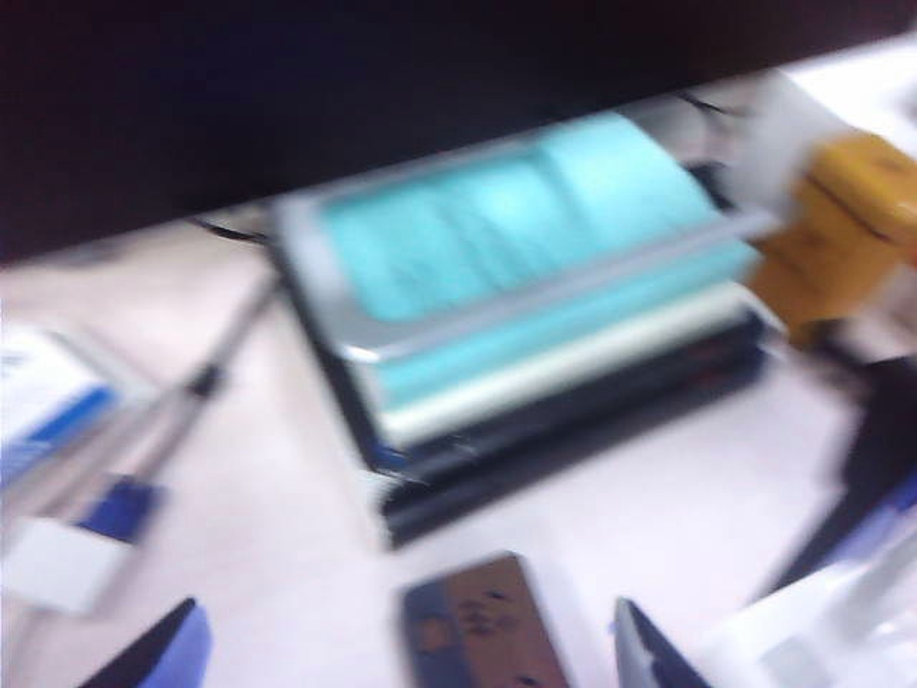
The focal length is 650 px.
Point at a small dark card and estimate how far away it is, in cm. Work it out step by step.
Position in the image: (482, 625)
Edges: (411, 663), (542, 618)
Apparent size = sqrt((542 - 411)**2 + (663 - 618)**2) = 139 px
True size ~ 6.9 cm
Distance = focal length * true size / apparent size = 650 * 6.9 / 139 = 32.3 cm
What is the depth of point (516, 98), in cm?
31.0
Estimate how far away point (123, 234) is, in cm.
26.5
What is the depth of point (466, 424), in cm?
37.5
